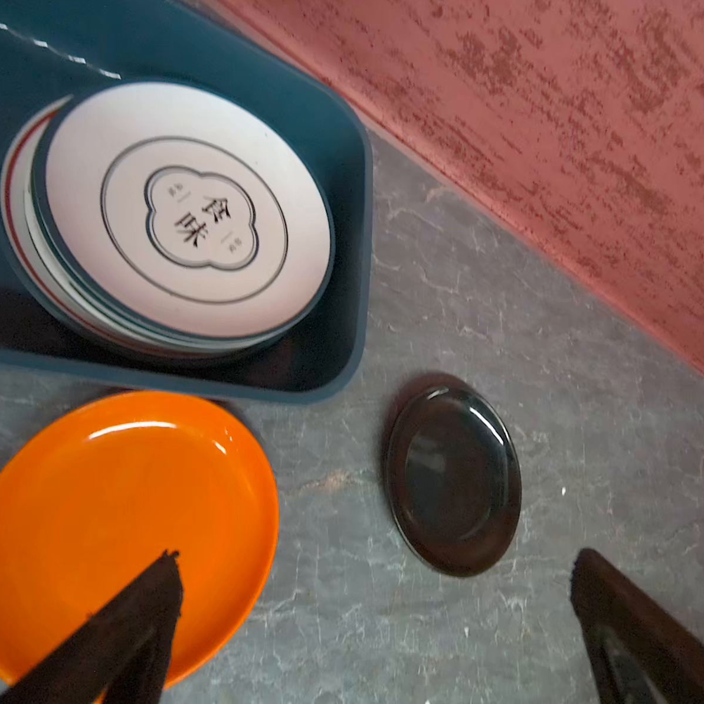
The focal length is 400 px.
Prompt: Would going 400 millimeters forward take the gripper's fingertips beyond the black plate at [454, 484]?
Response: yes

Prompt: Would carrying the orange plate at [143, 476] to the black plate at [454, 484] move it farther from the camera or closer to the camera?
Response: farther

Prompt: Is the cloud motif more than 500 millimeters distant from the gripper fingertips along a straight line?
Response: no

